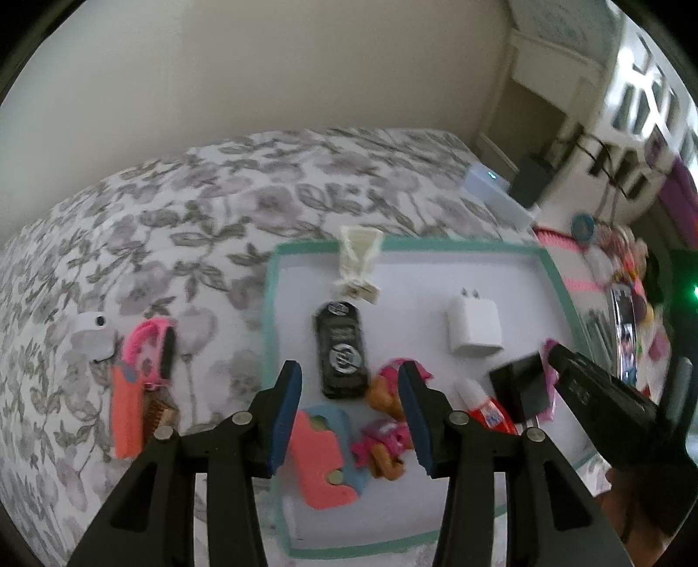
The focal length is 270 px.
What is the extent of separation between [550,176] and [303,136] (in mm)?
366

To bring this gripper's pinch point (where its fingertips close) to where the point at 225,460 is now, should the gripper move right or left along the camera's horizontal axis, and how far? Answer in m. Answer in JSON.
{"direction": "left", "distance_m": 0.032}

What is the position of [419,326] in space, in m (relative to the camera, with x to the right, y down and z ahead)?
(0.060, 0.022, 0.219)

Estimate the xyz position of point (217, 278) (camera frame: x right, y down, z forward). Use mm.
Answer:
(-122, -20, 230)

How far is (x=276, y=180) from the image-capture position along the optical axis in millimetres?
306

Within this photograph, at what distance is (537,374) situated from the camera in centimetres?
17.0

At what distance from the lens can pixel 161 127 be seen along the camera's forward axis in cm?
32.3

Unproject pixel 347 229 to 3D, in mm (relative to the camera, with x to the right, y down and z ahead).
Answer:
(-1, -53, 199)

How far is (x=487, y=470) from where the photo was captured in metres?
0.053

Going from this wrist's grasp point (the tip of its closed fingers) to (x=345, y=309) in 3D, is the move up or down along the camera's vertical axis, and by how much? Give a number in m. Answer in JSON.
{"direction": "up", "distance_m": 0.028}

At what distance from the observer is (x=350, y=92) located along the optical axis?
0.374 metres

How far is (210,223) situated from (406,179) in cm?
25.2

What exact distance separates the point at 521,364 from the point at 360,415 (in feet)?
0.431

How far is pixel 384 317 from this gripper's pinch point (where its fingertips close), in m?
0.097

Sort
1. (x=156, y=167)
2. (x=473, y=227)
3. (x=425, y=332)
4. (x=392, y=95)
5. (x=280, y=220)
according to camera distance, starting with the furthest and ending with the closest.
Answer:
(x=392, y=95)
(x=156, y=167)
(x=473, y=227)
(x=280, y=220)
(x=425, y=332)

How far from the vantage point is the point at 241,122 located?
0.374 meters

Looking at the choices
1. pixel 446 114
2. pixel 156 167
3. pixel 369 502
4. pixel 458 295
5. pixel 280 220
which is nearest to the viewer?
pixel 369 502

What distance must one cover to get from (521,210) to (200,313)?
0.392 metres

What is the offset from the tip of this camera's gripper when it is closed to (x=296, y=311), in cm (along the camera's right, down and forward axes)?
(-4.2, -2.5, 8.7)

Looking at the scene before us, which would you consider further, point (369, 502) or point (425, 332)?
point (425, 332)

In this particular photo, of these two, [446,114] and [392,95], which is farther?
[446,114]

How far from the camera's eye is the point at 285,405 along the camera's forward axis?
8.7cm

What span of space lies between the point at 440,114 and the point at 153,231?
1.794 feet

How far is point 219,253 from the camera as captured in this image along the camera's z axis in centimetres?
24.4

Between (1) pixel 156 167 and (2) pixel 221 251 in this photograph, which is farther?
(1) pixel 156 167

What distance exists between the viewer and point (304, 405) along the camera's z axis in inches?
7.13

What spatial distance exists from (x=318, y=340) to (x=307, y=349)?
0.014 m
